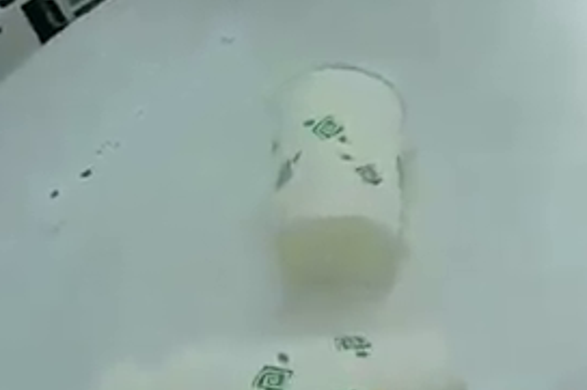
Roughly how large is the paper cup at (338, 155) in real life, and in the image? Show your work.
Physical span ≈ 10.0 cm
Opposite edges: (338, 67), (338, 283)
Apparent span = 283 - 67 = 216 px
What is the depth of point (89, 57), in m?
0.58
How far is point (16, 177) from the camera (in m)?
0.39
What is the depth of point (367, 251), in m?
0.19
